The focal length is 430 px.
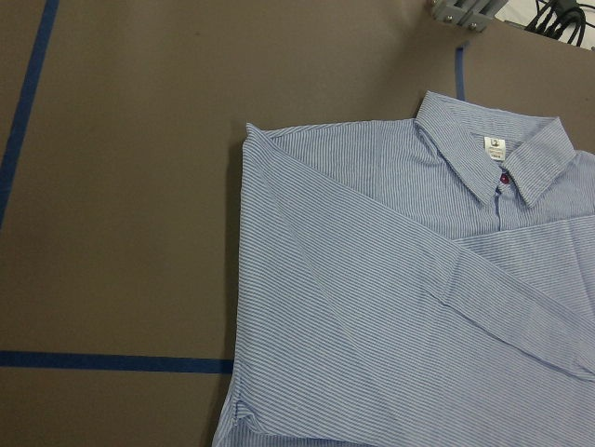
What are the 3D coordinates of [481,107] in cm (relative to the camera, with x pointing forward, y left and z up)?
(46.4, -19.7, 12.7)

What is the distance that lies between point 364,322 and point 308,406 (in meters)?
0.08

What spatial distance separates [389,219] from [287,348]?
0.15 meters

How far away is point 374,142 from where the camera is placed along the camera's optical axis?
0.41 meters

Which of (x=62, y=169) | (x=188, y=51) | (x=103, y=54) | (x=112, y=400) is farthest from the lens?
(x=188, y=51)

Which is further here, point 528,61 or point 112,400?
point 528,61

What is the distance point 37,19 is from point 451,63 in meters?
0.40

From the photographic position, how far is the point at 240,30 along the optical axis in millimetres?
407

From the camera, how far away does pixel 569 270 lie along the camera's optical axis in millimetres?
433

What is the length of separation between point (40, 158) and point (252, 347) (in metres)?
0.21

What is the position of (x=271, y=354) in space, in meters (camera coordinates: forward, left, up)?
(0.326, 0.020, -0.097)

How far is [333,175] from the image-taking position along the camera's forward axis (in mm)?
389

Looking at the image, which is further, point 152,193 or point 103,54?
point 103,54

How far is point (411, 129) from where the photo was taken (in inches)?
16.80

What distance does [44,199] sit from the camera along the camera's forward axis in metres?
0.31

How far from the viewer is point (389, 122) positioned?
421 mm

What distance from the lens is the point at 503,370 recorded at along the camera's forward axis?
0.38m

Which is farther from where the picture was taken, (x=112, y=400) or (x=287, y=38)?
(x=287, y=38)

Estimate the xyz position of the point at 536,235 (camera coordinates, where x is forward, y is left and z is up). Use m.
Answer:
(0.434, -0.240, -0.009)

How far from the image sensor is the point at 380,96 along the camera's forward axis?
43.2 centimetres

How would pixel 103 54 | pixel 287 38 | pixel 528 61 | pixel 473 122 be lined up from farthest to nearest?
pixel 528 61
pixel 473 122
pixel 287 38
pixel 103 54

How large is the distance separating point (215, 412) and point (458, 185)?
0.30m

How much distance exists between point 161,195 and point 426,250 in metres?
0.23
